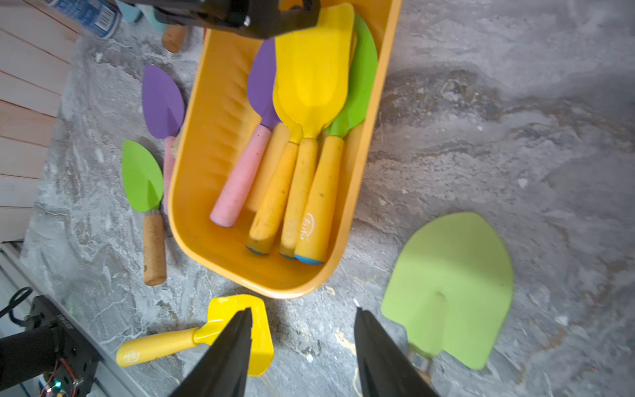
<question>Would pulling the storage box at (221,119) to the left bring it closer to the centre of the photo?
A: yes B: no</question>
<answer>B</answer>
<question>If the arm reached for the image centre instead of the storage box at (221,119), which way would it need to shift to reach the storage box at (221,119), right or left?
A: right B: left</question>
<answer>B</answer>
